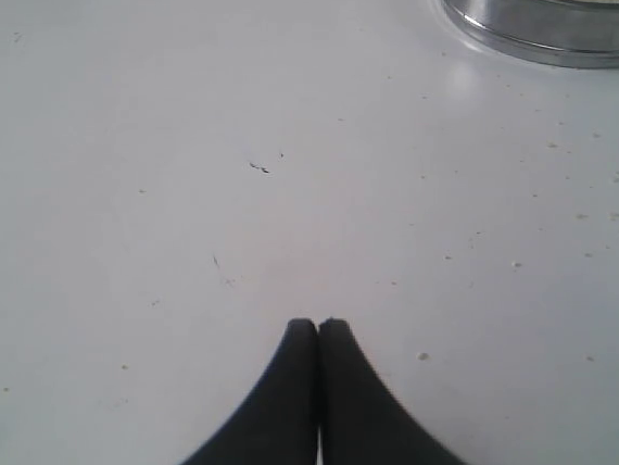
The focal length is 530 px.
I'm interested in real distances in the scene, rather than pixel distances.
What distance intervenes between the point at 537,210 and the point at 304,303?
5.33 inches

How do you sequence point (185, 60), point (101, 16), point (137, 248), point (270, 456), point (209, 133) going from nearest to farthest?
point (270, 456) → point (137, 248) → point (209, 133) → point (185, 60) → point (101, 16)

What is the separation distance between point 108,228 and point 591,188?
0.265 metres

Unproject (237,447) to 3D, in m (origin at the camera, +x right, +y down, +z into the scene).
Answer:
(-0.009, 0.028, 0.071)

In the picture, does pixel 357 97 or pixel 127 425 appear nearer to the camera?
pixel 127 425

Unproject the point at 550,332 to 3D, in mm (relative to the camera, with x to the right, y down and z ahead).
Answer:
(107, 45, 242)

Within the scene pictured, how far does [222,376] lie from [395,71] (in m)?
0.243

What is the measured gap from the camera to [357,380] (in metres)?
0.089

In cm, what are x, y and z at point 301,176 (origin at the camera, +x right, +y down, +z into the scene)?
(-0.5, -3.3, 31.2)

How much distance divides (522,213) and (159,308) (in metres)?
0.194

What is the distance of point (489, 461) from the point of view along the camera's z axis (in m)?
0.209

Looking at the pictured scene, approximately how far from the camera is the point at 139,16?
0.437 meters

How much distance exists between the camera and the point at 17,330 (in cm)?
25.5

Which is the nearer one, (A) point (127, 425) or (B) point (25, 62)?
(A) point (127, 425)

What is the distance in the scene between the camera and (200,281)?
268mm

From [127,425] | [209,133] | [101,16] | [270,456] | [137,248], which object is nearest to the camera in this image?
[270,456]

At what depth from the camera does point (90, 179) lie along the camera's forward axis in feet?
1.045

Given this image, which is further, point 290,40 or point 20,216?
point 290,40

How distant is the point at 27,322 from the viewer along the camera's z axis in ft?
0.847

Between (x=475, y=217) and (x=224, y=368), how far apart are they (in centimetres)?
15.1

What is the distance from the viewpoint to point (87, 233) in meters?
0.292

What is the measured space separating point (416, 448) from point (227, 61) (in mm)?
363

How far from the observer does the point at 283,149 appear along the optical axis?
32.8 centimetres
